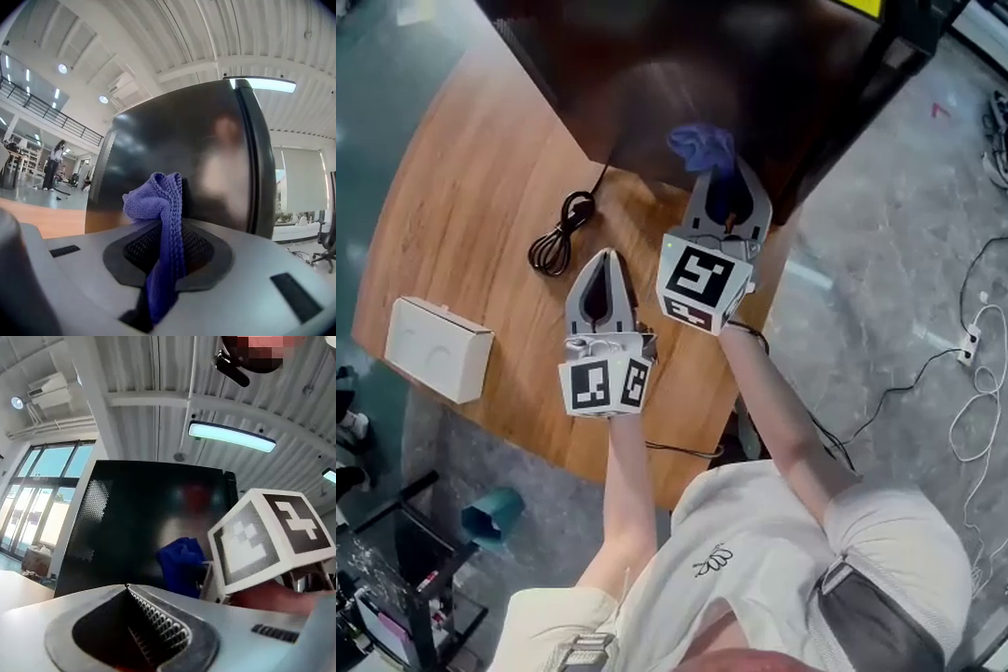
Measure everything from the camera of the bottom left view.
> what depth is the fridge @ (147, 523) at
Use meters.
0.294 m
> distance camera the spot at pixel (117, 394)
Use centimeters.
147.0 cm
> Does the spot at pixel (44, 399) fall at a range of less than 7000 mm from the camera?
Yes
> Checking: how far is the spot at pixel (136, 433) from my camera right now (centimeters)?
214.7 cm
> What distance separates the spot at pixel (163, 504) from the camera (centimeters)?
31.8 cm
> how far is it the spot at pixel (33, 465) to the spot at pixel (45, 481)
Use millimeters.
1306 mm
